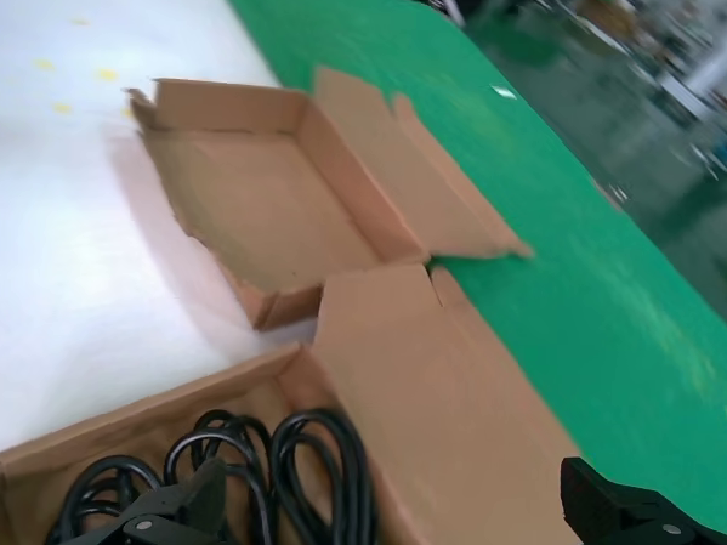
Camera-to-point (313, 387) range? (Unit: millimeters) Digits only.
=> 334
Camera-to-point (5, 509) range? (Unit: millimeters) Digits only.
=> 240
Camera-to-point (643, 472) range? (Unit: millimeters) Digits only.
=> 455
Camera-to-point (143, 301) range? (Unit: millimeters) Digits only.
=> 356
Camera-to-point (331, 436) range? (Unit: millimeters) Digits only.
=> 293
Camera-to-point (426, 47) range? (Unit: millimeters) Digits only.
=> 926
